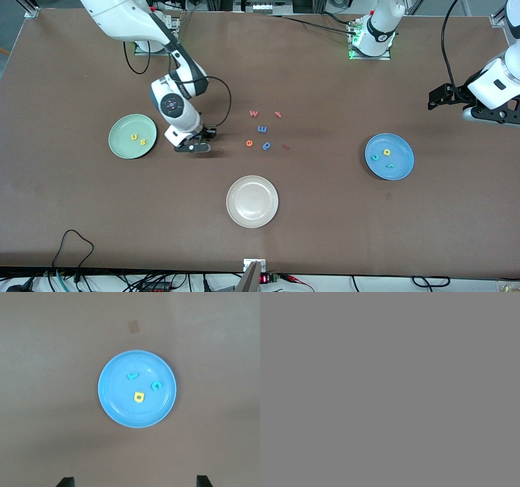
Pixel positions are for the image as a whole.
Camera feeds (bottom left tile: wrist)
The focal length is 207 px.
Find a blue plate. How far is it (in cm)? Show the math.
Position in the image: (116, 401)
Opposite edges: (109, 361), (165, 416)
Size in pixels = √((165 - 109)² + (416 - 361)²) = 78 px
Real size ≈ 19.9 cm
Depth = focal length · real size / size in pixels = 207 · 19.9 / 78 = 52.8 cm
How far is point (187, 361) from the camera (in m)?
0.53
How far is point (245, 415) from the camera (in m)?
0.56
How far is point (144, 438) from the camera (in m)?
0.57
